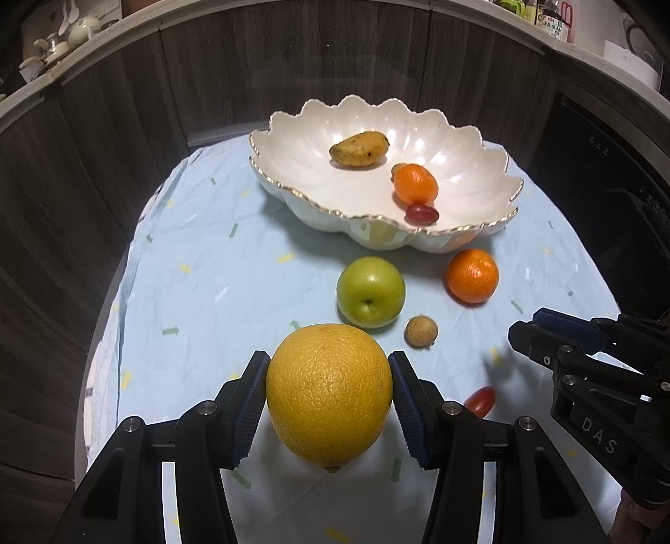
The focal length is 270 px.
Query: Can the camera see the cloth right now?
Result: yes
